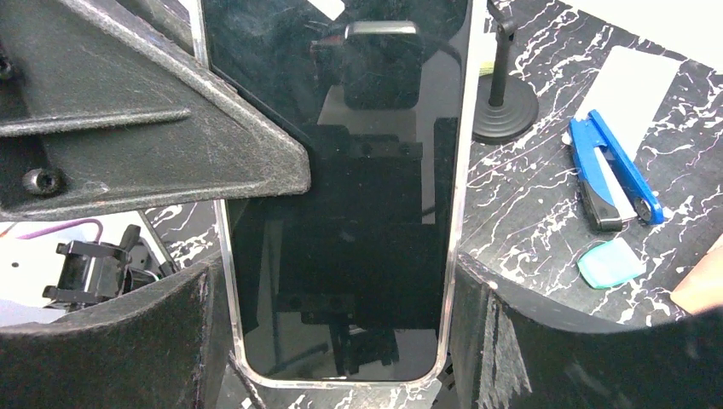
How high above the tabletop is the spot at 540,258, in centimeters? about 0.0cm
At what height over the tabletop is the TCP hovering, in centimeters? about 31.5cm
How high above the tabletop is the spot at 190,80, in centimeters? about 39.4cm
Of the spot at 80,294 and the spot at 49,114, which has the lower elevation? the spot at 80,294
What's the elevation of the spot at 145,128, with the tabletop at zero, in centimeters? about 38.8cm
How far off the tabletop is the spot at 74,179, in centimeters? about 38.3cm
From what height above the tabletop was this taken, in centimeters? about 45.4cm
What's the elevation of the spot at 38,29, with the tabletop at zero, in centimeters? about 40.9cm
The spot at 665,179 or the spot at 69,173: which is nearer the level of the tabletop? the spot at 665,179
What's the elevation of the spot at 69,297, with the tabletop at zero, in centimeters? about 14.3cm
